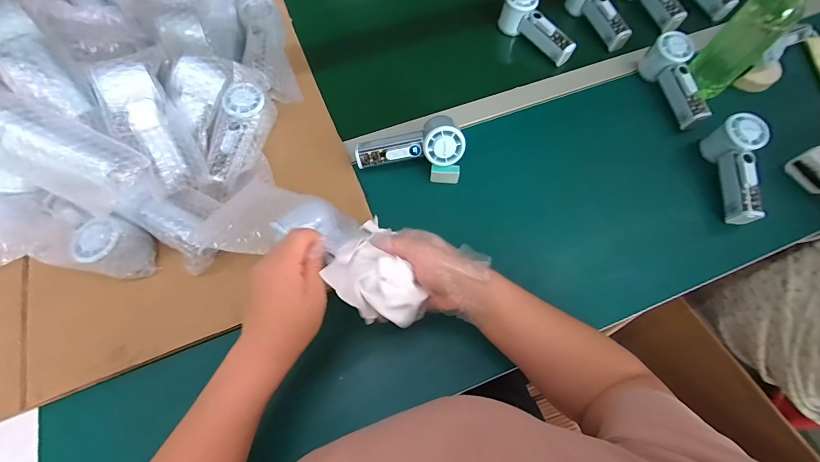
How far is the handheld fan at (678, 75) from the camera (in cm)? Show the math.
Edge pixels: (655, 41), (710, 116)
Actual span ≈ 15.5 cm
Apparent span = √((710 - 655)² + (116 - 41)²) = 93 px
Focal length ≈ 370 px
Distance from the camera = focal length · actual span / apparent span = 370 · 15.5 / 93 = 61.7 cm
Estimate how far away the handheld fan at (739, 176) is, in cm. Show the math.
Edge pixels: (738, 112), (738, 225)
Actual span ≈ 16.9 cm
Apparent span = 225 - 112 = 113 px
Distance from the camera = focal length · actual span / apparent span = 370 · 16.9 / 113 = 55.3 cm
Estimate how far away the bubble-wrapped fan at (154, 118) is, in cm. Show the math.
Edge pixels: (108, 61), (183, 188)
Actual span ≈ 18.6 cm
Apparent span = √((183 - 108)² + (188 - 61)²) = 147 px
Distance from the camera = focal length · actual span / apparent span = 370 · 18.6 / 147 = 46.8 cm
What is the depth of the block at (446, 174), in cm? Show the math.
Edge pixels: (430, 173), (459, 175)
Actual span ≈ 4.3 cm
Apparent span = √((459 - 430)² + (175 - 173)²) = 29 px
Distance from the camera = focal length · actual span / apparent span = 370 · 4.3 / 29 = 54.9 cm
